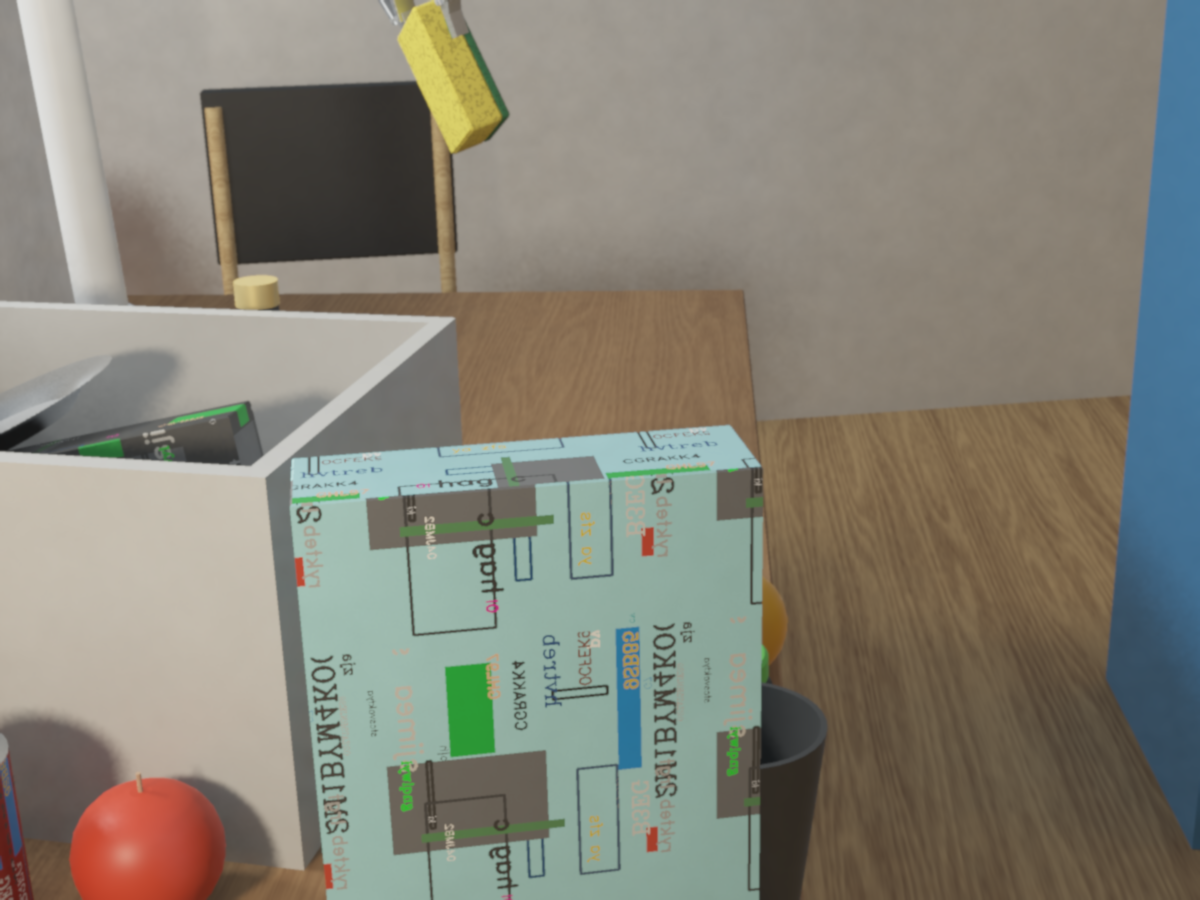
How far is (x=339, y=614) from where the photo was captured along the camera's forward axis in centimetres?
60.7

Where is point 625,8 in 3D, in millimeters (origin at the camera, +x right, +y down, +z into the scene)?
(53, -910, 3318)

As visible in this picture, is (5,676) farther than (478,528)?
Yes

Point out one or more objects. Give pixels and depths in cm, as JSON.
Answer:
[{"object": "sponge", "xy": [452, 79], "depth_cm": 117.4}]

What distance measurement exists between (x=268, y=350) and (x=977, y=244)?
276.9 cm

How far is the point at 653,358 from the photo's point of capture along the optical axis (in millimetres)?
1730

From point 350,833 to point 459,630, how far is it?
97 mm

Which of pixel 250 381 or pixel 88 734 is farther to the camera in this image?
pixel 250 381

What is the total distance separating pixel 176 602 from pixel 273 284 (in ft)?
1.163

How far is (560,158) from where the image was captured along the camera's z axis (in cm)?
340.0

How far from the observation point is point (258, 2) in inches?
126.47

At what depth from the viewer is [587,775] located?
64.7 centimetres

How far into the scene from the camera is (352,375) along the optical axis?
1.062 meters

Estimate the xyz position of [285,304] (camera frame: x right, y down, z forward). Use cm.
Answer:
(-38.9, -18.0, 199.3)

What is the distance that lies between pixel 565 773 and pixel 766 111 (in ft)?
9.630

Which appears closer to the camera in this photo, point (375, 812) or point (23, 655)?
point (375, 812)

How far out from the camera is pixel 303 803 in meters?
0.839

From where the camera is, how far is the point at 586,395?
1.612 m
